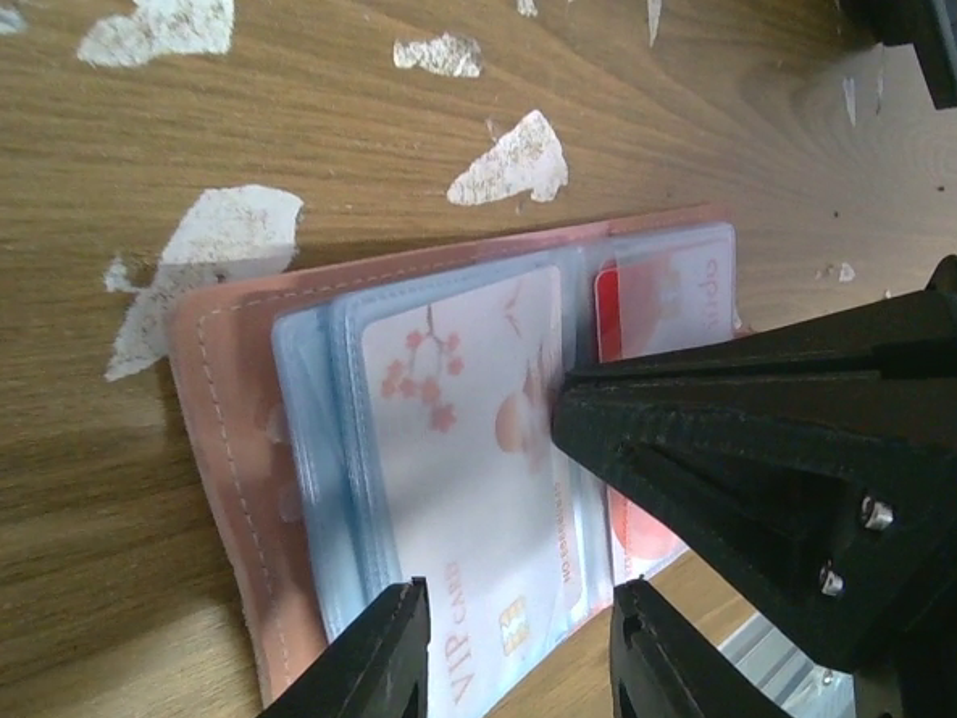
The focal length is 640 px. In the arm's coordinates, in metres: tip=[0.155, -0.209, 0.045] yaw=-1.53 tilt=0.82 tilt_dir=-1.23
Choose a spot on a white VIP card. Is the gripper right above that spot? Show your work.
White VIP card: pixel (463, 370)
Going straight down, the gripper lands at: (412, 562)
Gap right in the picture: about 0.014 m
Gap up in the picture: about 0.032 m
Picture right, in the arm's axes = (cos(yaw), sin(yaw)) = (cos(-1.53), sin(-1.53)) = (0.041, -0.999)
Picture up, in the arm's axes = (-sin(yaw), cos(yaw)) = (0.999, 0.041)
Move = gap right * picture right + gap up * picture up = 0.014 * (0.041, -0.999) + 0.032 * (0.999, 0.041) = (0.033, -0.013) m
Goal = tip + move = (0.155, -0.209) + (0.033, -0.013) = (0.188, -0.222) m
Length of the move = sqrt(0.033^2 + (-0.013)^2) = 0.035 m
Lined up (within 0.02 m)? 0.035 >= 0.02, so no
